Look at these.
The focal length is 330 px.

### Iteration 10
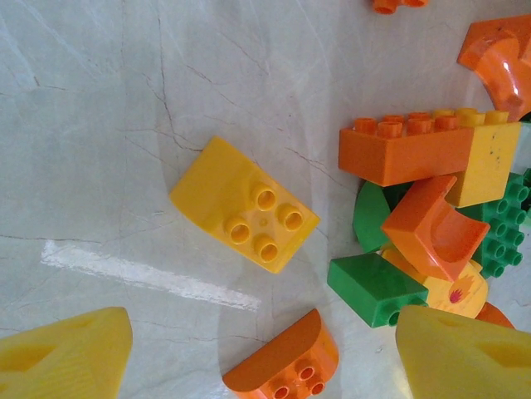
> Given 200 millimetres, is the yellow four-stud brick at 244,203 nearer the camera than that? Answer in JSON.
{"estimate": true}
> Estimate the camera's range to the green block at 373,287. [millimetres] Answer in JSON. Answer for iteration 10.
{"estimate_mm": 153}
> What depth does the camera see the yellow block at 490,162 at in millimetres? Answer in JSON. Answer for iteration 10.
{"estimate_mm": 151}

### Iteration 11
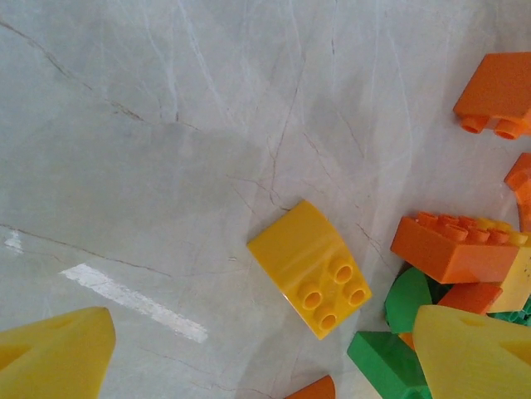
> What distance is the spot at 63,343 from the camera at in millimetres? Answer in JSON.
{"estimate_mm": 71}
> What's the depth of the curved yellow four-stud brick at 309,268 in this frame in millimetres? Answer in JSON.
{"estimate_mm": 126}
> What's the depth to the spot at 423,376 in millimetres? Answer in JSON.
{"estimate_mm": 161}
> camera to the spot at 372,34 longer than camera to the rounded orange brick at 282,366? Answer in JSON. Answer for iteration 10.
{"estimate": false}
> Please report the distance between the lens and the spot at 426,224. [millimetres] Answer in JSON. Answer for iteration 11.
{"estimate_mm": 155}
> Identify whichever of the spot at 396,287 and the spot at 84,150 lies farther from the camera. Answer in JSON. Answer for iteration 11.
{"estimate": "spot at 396,287"}
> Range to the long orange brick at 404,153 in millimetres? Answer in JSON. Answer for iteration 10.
{"estimate_mm": 129}
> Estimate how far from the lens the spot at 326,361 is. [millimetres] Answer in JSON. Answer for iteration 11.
{"estimate_mm": 180}
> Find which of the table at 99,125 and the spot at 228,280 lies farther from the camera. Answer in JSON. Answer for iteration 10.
{"estimate": "spot at 228,280"}
